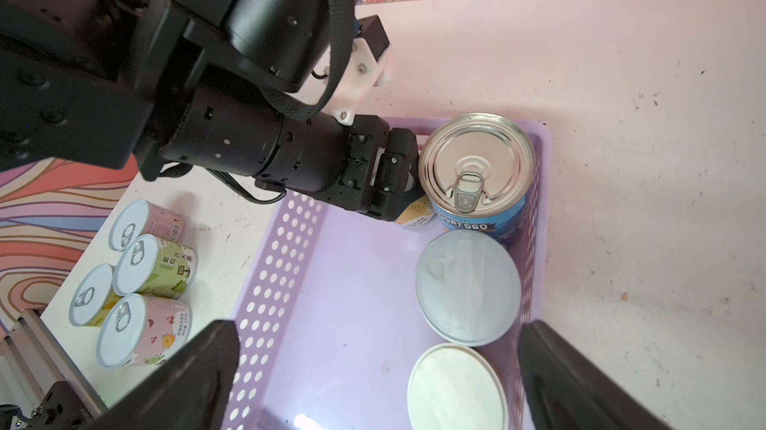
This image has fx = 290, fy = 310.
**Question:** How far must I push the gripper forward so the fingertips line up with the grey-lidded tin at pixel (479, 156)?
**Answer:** 150 mm

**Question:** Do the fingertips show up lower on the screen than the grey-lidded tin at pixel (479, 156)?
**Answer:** Yes

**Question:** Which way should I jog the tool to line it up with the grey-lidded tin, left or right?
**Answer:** Right

